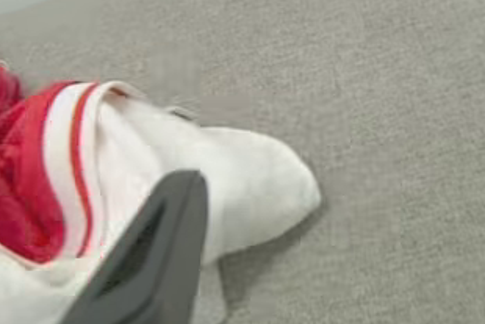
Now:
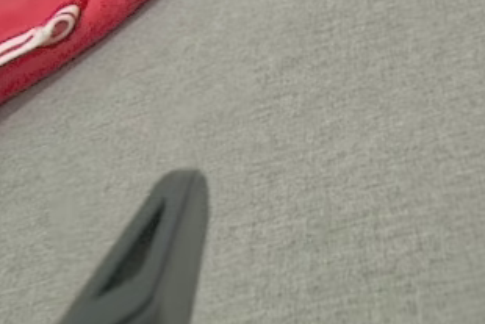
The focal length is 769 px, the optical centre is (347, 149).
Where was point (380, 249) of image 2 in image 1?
hidden
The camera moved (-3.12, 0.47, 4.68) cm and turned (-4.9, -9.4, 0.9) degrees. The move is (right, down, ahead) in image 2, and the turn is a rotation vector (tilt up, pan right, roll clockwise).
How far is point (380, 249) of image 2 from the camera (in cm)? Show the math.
In image 1: hidden, so can't triangulate
Depth by eye ≈ 20.3 cm
